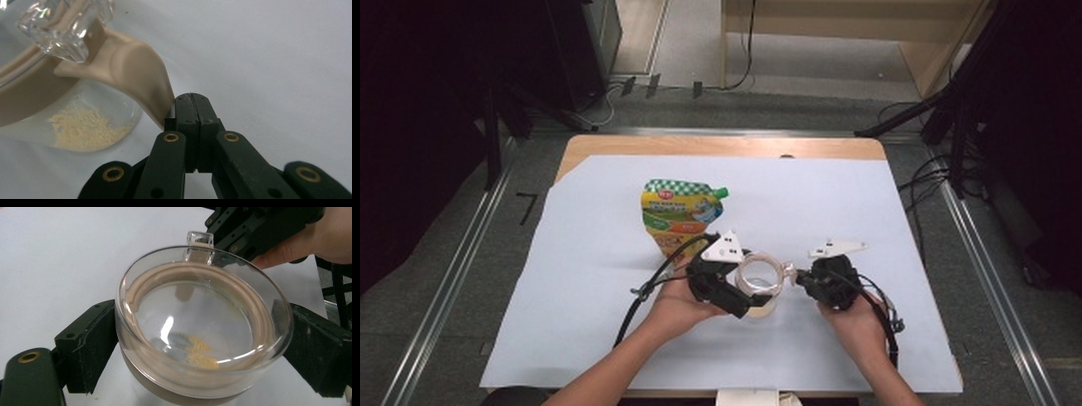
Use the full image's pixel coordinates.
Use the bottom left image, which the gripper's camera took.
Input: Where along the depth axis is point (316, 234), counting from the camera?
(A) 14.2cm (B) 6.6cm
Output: (A)
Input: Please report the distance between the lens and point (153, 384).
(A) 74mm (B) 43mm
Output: (A)
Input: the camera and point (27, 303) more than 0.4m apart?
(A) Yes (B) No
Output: (B)
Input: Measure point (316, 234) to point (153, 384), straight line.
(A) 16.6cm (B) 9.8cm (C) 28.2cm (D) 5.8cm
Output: (A)
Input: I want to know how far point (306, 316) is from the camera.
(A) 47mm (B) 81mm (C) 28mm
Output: (B)
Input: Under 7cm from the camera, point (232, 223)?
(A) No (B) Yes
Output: (A)
